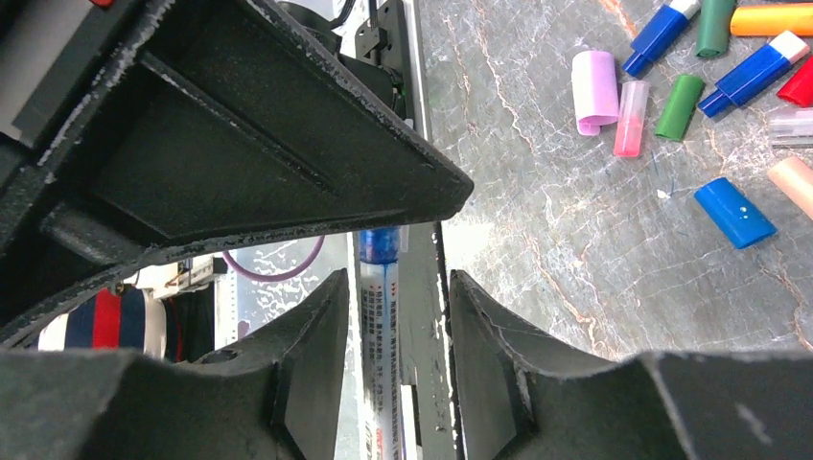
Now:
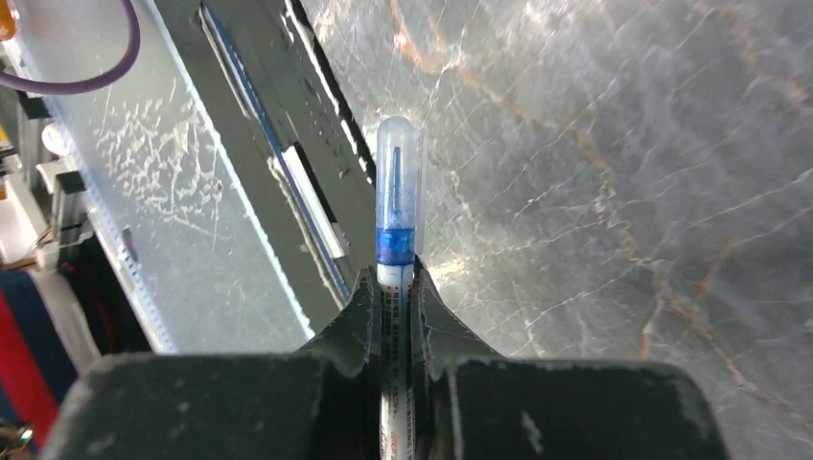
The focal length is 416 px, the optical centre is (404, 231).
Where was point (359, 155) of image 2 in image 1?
[454, 428]
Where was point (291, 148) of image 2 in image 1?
[409, 386]
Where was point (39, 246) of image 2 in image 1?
[165, 285]
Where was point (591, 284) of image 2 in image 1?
out of view
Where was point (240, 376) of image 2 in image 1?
on the gripper
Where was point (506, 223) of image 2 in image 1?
out of view
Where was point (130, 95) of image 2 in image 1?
[303, 261]
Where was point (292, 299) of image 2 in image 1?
out of view
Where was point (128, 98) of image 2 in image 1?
[300, 261]
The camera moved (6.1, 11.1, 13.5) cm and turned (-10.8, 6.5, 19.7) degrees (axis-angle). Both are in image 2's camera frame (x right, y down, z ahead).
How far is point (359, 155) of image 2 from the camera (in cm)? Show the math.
Match in image 1: (454, 428)
Lens distortion: small
Without the rotation = (454, 428) rotated by (10.8, -6.5, -19.7) degrees = (452, 320)
Parallax in y = 320 − 155 = 165 px
Pixels from centre = 320 − 231 = 89 px
Depth = (focal length × move down − pixels from centre × move ahead) ÷ parallax = (416 × 11.1 − 89 × 13.5) ÷ 165 = (4617.6 − 1201.5) ÷ 165 = 3416.1 ÷ 165 = 20.7 cm
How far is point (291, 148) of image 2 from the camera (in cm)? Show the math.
Match in image 1: (409, 386)
Lens distortion: small
Without the rotation = (409, 386) rotated by (10.8, -6.5, -19.7) degrees = (400, 301)
Parallax in y = 301 − 148 = 153 px
Pixels from centre = 301 − 231 = 70 px
Depth = (focal length × move down − pixels from centre × move ahead) ÷ parallax = (416 × 11.1 − 70 × 13.5) ÷ 153 = (4617.6 − 945) ÷ 153 = 3672.6 ÷ 153 = 24.0 cm
